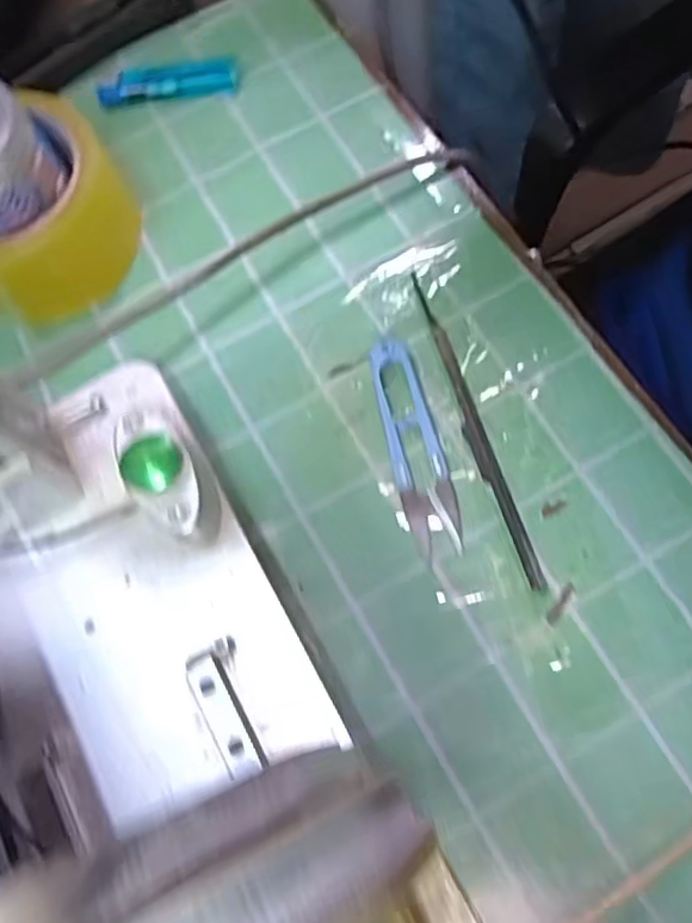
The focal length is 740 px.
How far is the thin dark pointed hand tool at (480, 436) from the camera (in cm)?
33.4
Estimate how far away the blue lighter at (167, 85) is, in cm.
41.0
